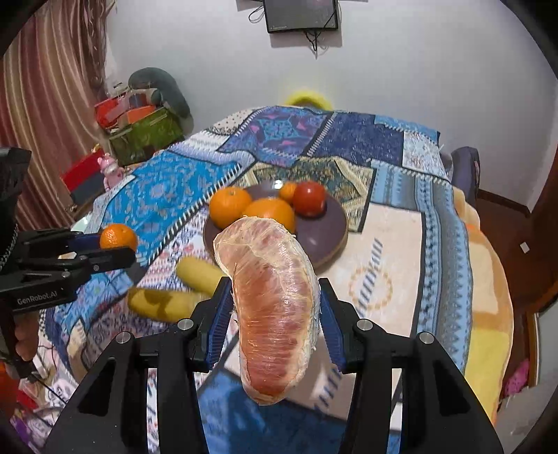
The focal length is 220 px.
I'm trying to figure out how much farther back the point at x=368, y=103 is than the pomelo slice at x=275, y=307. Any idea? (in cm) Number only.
93.0

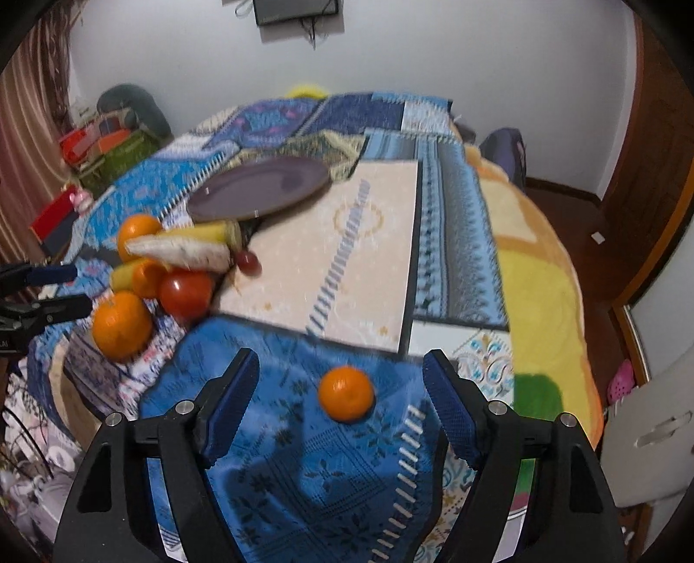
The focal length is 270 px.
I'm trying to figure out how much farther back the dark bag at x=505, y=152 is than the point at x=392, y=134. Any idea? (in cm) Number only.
58.7

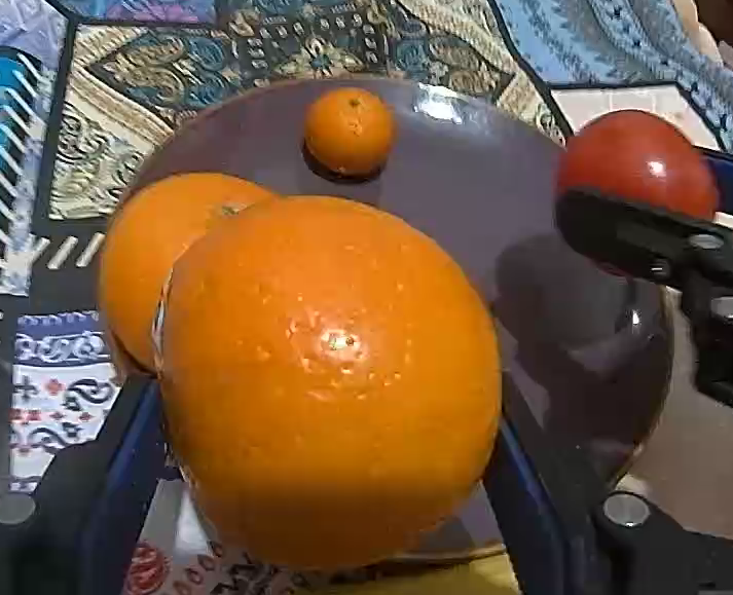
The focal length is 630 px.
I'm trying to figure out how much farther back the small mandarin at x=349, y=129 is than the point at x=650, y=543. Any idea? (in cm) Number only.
15.6

